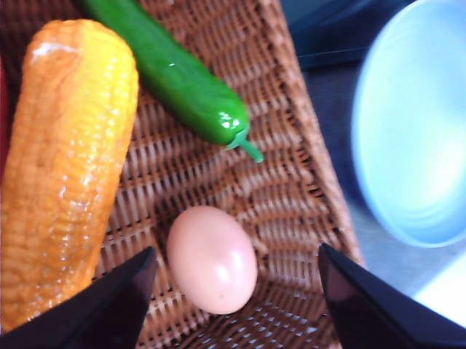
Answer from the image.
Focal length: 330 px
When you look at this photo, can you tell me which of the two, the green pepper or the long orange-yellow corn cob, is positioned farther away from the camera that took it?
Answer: The green pepper.
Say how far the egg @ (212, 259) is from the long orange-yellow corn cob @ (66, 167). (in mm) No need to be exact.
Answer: Around 74mm.
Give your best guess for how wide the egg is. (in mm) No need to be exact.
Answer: Around 44mm.
